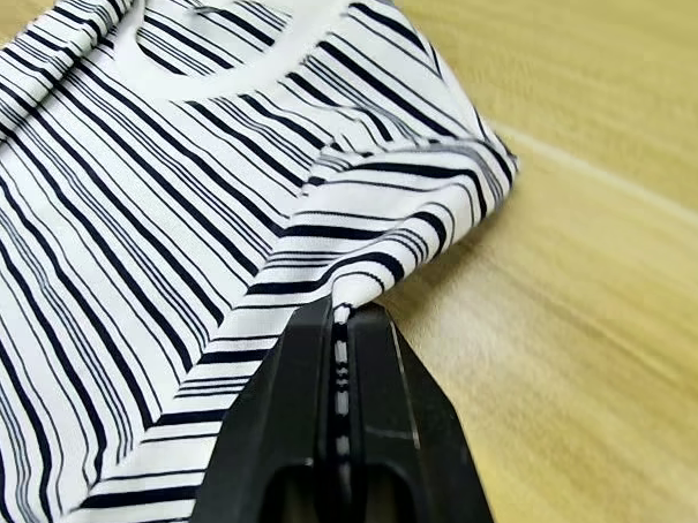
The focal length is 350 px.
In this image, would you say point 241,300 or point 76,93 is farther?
point 76,93

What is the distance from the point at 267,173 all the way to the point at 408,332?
0.09 metres

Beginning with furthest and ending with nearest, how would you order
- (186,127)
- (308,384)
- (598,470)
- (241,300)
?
(186,127) → (241,300) → (598,470) → (308,384)

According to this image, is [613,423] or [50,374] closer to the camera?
[613,423]

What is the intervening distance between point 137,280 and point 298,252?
72 millimetres

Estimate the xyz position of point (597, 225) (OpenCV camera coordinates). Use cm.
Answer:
(7.7, -1.1, 11.0)

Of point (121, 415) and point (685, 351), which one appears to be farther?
point (121, 415)

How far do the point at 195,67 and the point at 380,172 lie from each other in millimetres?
121

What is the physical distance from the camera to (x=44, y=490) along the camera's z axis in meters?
0.11

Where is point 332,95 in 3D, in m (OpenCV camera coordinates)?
(-0.007, -0.068, 0.148)

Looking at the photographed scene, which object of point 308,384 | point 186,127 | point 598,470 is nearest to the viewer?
point 308,384

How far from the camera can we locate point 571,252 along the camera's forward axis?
10.8 centimetres

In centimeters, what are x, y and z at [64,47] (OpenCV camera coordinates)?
(-15.8, -11.9, 19.8)

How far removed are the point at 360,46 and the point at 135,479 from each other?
0.565ft

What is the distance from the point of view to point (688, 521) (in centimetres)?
7.5

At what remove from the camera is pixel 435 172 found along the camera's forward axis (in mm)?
113

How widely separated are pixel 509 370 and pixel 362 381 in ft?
0.19

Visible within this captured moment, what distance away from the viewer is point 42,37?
0.686 feet

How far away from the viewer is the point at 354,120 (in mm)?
140

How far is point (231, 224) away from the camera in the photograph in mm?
138

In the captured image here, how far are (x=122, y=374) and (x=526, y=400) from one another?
0.13 meters

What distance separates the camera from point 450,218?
10.3 cm

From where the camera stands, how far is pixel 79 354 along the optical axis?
0.13 meters
